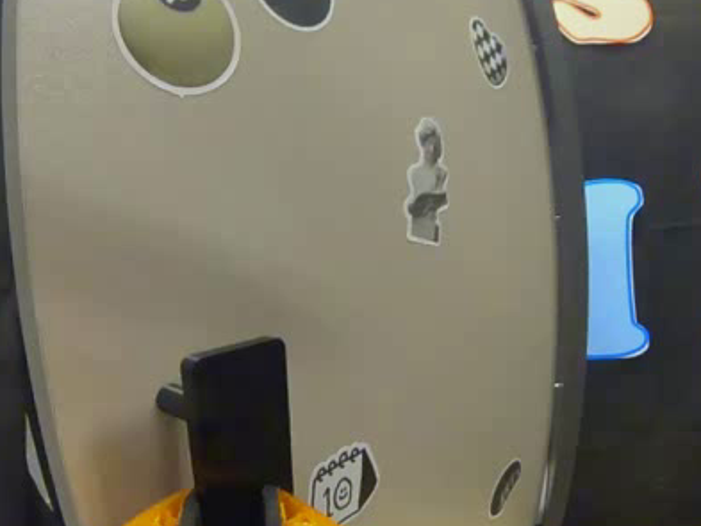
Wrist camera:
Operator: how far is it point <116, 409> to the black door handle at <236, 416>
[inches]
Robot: 1.2
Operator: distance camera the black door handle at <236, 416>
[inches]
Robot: 5.3
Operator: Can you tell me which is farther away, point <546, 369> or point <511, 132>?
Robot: point <546, 369>
